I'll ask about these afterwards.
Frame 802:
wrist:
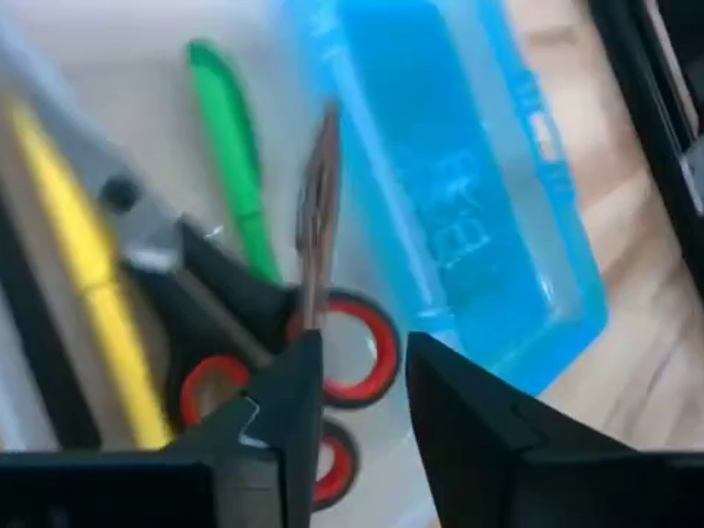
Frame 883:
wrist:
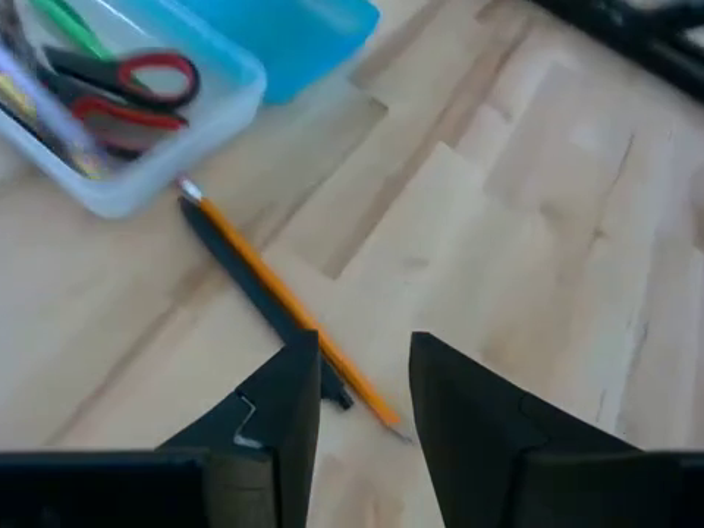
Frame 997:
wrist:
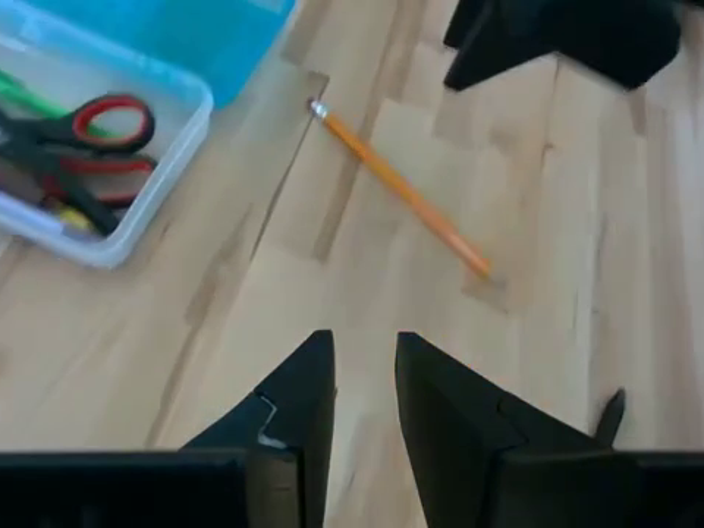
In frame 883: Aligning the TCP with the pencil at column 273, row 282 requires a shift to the left.
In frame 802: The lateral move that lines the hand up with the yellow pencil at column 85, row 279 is 3.3 in to the left.
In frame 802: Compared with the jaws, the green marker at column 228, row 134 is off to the left.
